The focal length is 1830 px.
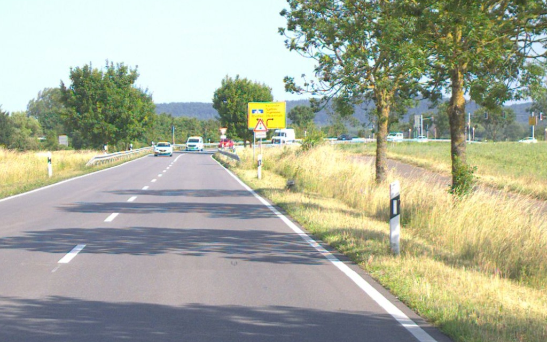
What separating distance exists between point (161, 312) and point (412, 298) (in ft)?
9.14

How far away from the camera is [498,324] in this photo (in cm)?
1469

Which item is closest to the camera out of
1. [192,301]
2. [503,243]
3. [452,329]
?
[452,329]

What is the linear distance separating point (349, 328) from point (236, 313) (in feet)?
4.95

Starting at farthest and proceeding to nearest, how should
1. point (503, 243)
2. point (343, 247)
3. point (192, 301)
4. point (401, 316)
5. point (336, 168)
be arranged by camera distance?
point (336, 168) → point (503, 243) → point (343, 247) → point (192, 301) → point (401, 316)

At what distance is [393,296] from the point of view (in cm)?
1770

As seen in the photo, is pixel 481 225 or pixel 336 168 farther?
pixel 336 168

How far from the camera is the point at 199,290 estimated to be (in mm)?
18210

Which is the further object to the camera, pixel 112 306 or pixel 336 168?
pixel 336 168

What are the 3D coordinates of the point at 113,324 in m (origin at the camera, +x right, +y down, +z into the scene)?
(-1.32, 1.25, 15.05)

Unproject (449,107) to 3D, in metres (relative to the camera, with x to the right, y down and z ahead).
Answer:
(3.76, -1.35, 39.21)

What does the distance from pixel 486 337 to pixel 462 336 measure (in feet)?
1.60

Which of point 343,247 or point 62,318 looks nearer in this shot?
point 62,318

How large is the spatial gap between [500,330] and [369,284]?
16.4 ft

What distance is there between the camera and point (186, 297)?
17.6m

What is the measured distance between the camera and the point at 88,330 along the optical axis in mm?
14526

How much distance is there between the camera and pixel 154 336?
46.2 feet

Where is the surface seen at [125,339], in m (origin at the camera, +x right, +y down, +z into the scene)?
(-1.13, 1.28, 13.99)

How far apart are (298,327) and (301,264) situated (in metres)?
7.27

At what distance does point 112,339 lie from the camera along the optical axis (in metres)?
14.0

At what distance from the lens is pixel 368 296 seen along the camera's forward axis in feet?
58.4

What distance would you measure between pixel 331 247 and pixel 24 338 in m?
12.2

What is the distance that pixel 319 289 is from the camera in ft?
60.9
